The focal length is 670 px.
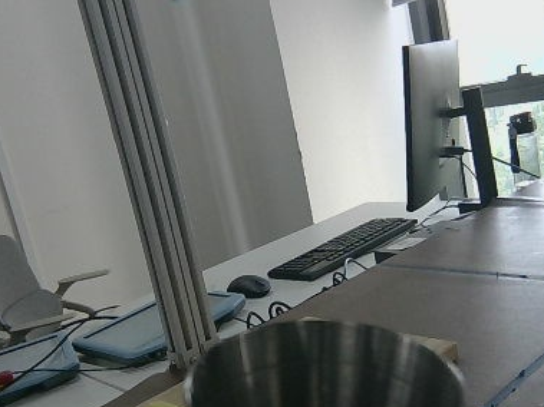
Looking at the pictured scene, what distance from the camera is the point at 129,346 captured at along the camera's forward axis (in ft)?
3.803

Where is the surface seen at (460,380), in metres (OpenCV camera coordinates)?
(0.052, 0.049, 0.184)

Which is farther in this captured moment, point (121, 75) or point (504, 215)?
point (504, 215)

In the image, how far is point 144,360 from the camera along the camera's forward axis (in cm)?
113.6

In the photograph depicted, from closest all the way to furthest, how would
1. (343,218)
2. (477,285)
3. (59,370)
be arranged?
1. (477,285)
2. (59,370)
3. (343,218)

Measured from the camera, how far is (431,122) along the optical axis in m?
1.380

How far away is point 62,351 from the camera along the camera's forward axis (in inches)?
46.46

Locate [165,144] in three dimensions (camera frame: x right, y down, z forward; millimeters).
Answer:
(-130, -73, 823)

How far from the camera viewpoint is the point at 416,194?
4.354ft

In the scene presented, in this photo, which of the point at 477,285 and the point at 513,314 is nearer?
the point at 513,314

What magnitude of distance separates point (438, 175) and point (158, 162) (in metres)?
0.806

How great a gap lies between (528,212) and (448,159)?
255 millimetres

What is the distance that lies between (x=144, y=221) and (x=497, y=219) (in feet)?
2.518

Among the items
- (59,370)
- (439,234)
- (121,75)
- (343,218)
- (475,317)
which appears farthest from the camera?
(343,218)

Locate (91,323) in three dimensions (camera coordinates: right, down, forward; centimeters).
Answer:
(-36.2, 24.0, 132.2)

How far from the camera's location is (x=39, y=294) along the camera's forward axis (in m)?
2.359

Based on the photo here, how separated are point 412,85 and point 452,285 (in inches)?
17.72

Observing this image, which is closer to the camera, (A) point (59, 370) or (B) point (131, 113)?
(B) point (131, 113)

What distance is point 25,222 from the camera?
2685mm

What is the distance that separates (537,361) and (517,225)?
0.572 metres

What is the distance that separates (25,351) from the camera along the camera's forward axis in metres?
1.202

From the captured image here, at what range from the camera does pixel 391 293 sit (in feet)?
3.227

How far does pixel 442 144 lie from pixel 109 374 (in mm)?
847
